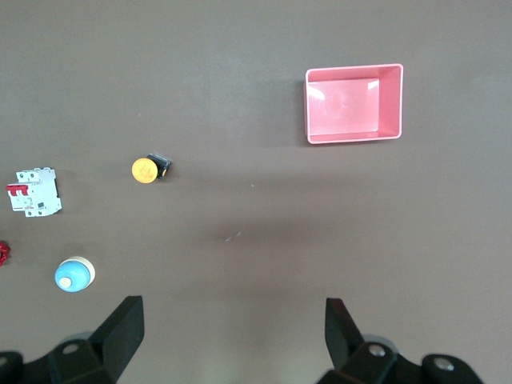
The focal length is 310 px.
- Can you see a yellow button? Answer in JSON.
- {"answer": true}
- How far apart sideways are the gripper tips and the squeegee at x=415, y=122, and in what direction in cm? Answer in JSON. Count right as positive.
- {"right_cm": null}
